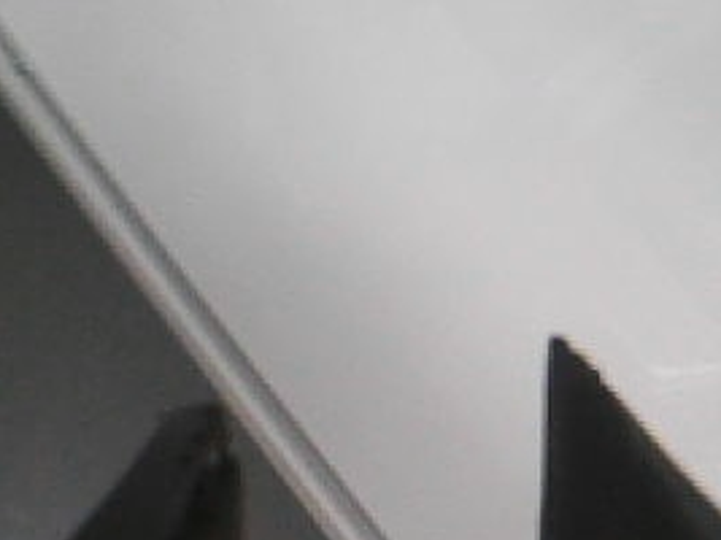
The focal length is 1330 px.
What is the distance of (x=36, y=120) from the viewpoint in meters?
0.442

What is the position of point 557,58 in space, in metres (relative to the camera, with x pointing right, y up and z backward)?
(0.048, 0.052, -0.321)

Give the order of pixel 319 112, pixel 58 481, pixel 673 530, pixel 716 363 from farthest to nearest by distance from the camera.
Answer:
1. pixel 58 481
2. pixel 319 112
3. pixel 716 363
4. pixel 673 530

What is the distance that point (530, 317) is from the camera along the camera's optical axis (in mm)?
344

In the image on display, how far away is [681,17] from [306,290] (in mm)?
140

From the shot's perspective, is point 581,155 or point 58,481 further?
point 58,481

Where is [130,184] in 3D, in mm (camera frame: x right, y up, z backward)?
(-73, 27, -422)

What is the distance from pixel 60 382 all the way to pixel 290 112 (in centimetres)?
77.1

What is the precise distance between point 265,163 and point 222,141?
0.056 ft

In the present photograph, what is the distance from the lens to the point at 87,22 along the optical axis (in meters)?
0.410

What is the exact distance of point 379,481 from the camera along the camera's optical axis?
15.45 inches

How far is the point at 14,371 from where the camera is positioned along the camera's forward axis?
1.095 m

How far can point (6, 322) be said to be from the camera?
1.105m

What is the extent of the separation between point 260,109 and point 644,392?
13.2 centimetres

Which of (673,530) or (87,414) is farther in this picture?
(87,414)

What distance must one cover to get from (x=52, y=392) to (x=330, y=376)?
29.32 inches

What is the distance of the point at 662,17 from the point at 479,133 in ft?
0.190

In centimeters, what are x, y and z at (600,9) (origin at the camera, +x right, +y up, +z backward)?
(5.7, 6.2, -31.1)

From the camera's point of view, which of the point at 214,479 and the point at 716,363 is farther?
the point at 716,363

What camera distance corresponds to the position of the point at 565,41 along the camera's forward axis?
31.9 centimetres

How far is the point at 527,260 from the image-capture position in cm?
34.0

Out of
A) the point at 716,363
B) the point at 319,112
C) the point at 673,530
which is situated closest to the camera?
the point at 673,530

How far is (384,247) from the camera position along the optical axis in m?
0.364
